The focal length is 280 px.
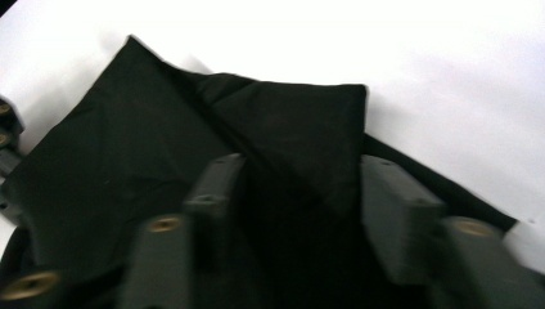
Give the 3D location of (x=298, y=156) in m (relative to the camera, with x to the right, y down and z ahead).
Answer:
(0.010, 0.001, 0.107)

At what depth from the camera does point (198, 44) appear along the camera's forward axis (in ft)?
0.634

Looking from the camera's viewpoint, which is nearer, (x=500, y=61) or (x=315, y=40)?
(x=500, y=61)

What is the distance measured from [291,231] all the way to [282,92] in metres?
0.063

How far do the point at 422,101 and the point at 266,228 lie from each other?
82 mm

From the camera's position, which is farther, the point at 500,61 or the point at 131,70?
the point at 131,70

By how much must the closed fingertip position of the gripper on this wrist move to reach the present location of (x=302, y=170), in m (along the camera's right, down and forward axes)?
(0.002, -0.001, -0.009)

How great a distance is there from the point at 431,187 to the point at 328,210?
33 millimetres

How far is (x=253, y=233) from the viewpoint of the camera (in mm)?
96

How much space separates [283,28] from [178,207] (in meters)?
0.117

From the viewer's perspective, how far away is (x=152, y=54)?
0.563ft

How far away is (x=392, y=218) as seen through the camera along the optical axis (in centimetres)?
7.3

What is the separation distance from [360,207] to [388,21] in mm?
99

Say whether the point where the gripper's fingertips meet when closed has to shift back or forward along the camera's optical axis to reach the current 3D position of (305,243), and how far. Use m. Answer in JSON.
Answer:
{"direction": "back", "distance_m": 0.021}

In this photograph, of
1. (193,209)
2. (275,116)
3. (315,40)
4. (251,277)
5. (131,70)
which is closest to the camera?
(193,209)

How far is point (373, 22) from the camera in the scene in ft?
0.460

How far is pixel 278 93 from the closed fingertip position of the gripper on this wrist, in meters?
0.038

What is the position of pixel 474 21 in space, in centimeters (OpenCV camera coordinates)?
(8.8, -5.8, 12.0)

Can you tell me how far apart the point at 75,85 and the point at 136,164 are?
164 millimetres

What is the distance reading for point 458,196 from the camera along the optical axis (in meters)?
0.086

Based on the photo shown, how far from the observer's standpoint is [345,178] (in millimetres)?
95

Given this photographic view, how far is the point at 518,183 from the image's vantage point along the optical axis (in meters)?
0.092

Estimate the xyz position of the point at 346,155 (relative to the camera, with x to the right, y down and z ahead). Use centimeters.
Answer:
(2.6, 0.0, 9.7)

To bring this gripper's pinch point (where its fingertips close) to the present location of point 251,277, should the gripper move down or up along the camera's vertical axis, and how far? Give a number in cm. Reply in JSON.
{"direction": "down", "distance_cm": 3.3}

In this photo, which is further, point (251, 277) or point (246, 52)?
point (246, 52)

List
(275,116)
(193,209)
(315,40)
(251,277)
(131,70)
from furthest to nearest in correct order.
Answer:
(131,70) > (315,40) > (275,116) > (251,277) > (193,209)

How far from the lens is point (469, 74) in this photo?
11.2 centimetres
